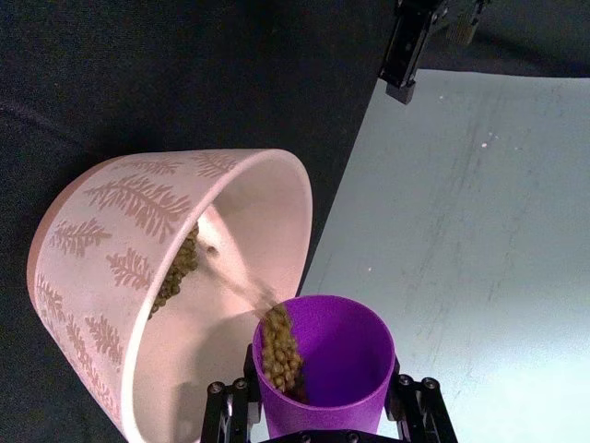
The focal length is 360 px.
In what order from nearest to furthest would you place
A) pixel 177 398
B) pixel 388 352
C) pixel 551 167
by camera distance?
pixel 388 352
pixel 177 398
pixel 551 167

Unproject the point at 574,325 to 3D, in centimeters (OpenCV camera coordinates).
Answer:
(50.5, 18.6, 64.8)

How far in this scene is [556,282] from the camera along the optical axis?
26.27 inches

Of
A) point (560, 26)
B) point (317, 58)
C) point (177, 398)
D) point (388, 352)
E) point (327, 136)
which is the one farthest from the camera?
point (560, 26)

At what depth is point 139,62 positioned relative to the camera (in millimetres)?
164

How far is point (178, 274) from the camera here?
0.216 meters

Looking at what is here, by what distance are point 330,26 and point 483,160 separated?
54.1 cm

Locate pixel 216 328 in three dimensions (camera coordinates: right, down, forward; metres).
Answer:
(-0.046, 0.063, 0.214)

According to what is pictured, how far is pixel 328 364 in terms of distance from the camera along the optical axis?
167 mm

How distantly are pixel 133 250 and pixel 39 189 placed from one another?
6.4cm

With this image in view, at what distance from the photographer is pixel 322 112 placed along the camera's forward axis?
0.383 m

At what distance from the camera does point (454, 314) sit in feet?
2.321

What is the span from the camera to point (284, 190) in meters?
0.191

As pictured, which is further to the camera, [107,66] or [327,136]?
[327,136]

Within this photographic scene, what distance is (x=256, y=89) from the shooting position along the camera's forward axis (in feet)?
0.846

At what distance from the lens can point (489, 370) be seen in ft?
2.210

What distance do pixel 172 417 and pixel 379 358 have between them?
3.73 inches

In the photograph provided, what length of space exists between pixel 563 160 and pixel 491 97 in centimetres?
18.8

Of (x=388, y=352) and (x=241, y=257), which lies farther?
(x=241, y=257)

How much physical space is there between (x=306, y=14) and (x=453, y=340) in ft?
2.111

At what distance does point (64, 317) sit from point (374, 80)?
0.496 meters

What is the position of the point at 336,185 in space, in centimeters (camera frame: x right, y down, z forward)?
(5.9, -5.0, 50.5)

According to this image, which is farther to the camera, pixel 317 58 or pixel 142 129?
pixel 317 58
